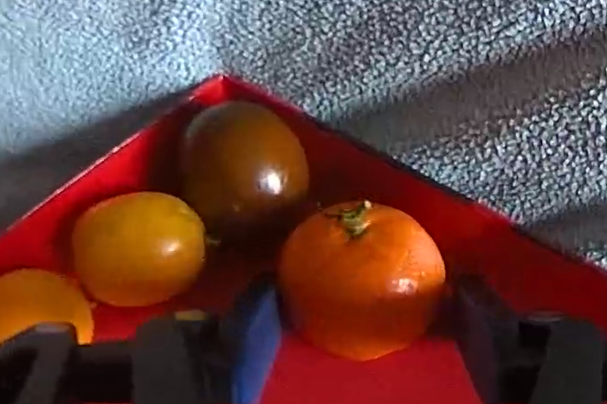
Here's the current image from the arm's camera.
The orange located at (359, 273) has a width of three centimetres.
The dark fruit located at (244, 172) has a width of three centimetres.
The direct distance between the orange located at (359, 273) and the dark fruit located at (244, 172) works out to five centimetres.
